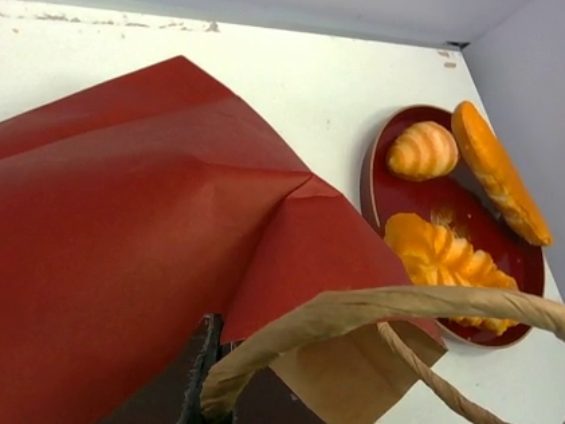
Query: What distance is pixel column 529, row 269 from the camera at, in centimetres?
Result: 68.3cm
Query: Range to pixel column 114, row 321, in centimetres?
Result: 15.2cm
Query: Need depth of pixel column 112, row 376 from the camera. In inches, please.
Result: 5.8in
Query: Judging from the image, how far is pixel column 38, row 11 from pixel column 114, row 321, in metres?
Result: 0.369m
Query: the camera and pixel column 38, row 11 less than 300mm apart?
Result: Nope
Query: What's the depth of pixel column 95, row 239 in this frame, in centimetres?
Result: 16.4cm
